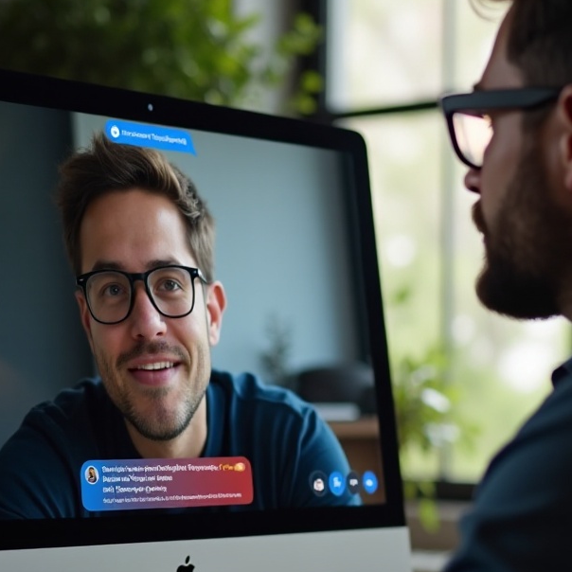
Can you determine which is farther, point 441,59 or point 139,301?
point 441,59

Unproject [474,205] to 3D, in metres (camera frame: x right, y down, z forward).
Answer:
(0.17, -0.07, 1.13)

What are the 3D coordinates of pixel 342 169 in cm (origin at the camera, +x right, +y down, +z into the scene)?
(7, -15, 159)

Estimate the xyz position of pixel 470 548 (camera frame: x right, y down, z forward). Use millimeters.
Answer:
(106, 151, 719)

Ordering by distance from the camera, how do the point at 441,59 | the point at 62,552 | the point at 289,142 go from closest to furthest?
1. the point at 62,552
2. the point at 289,142
3. the point at 441,59

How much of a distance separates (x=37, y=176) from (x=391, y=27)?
219cm

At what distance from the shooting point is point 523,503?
0.70m

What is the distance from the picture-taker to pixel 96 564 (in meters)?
1.25

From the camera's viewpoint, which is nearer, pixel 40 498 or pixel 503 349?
pixel 40 498

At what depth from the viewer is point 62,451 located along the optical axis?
1261 mm

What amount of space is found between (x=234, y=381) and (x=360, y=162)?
1.21 ft

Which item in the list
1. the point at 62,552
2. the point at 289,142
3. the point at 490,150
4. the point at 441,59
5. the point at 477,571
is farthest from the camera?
the point at 441,59

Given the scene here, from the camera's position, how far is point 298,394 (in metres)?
1.45

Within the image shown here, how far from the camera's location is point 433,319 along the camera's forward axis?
3.43 meters

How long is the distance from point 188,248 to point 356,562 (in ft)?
1.36

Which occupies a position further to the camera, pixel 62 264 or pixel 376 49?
pixel 376 49

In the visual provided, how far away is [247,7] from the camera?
3273 mm

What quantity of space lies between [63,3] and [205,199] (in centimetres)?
138

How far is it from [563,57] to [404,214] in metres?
2.39

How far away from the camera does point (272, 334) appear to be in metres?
1.46

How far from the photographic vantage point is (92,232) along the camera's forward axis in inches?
51.9

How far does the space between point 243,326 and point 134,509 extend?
0.83ft

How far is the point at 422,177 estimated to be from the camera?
10.8ft
